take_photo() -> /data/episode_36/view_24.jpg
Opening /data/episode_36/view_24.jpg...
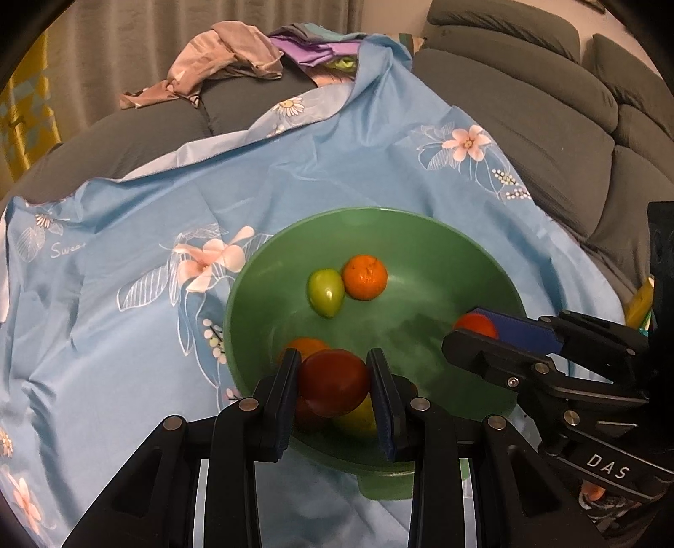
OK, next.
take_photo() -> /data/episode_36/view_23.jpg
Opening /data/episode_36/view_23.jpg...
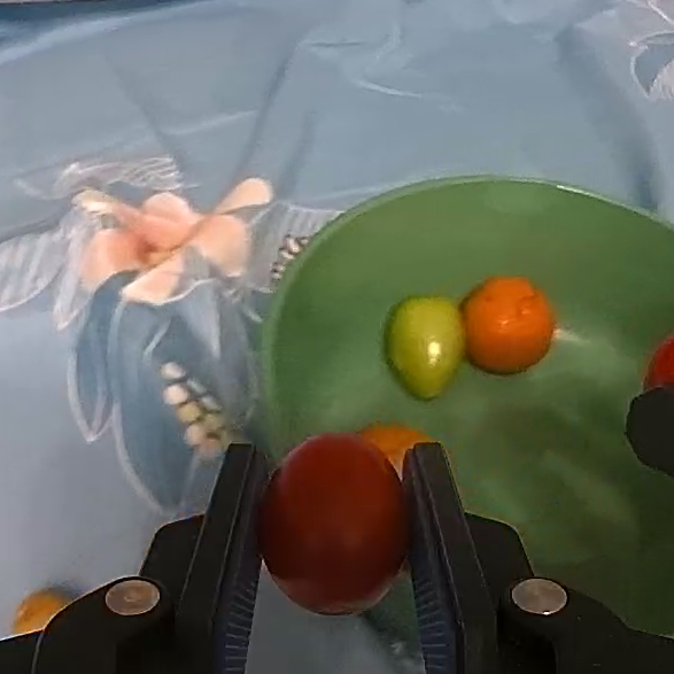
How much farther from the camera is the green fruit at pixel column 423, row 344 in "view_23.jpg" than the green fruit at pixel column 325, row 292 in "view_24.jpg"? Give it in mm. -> 65 mm
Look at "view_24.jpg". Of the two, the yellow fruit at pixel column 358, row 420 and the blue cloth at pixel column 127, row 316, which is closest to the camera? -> the yellow fruit
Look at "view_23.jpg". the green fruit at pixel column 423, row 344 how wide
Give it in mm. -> 34 mm
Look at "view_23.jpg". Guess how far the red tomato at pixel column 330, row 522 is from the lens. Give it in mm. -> 101 mm
